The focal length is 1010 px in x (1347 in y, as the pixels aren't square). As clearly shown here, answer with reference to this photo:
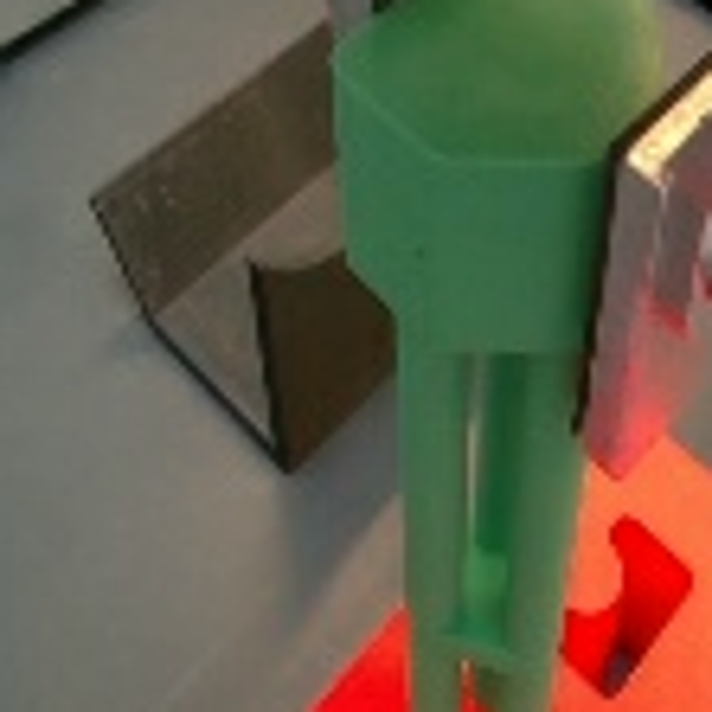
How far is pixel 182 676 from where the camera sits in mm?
320

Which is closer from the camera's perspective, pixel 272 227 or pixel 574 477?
pixel 574 477

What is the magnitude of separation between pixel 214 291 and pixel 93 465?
70 mm

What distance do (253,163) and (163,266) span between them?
0.049m

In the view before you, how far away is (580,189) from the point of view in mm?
128

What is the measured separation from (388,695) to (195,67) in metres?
0.295

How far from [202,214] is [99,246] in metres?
0.050

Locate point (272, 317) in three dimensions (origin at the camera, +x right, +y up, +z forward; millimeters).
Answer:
(-25, 8, 320)

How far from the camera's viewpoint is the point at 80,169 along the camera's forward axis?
1.483 ft

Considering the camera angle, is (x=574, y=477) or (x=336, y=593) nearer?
(x=574, y=477)

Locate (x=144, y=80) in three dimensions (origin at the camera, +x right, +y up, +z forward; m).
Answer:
(-0.095, 0.093, 0.483)

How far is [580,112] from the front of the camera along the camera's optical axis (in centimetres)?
13.0

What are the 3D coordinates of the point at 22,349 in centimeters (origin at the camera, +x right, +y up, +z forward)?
(-12.6, 0.1, 39.8)

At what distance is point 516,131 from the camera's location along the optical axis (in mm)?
129

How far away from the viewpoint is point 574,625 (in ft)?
0.880

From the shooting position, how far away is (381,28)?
13.7 cm

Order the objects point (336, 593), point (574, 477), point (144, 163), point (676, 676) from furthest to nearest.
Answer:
point (144, 163), point (336, 593), point (676, 676), point (574, 477)

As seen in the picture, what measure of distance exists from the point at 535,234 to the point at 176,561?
0.237 metres

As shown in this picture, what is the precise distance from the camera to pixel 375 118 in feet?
0.437

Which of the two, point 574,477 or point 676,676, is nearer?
point 574,477

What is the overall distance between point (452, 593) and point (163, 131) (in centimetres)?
31.9

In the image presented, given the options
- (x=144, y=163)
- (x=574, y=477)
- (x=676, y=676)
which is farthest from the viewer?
(x=144, y=163)

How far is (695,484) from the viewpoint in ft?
0.936
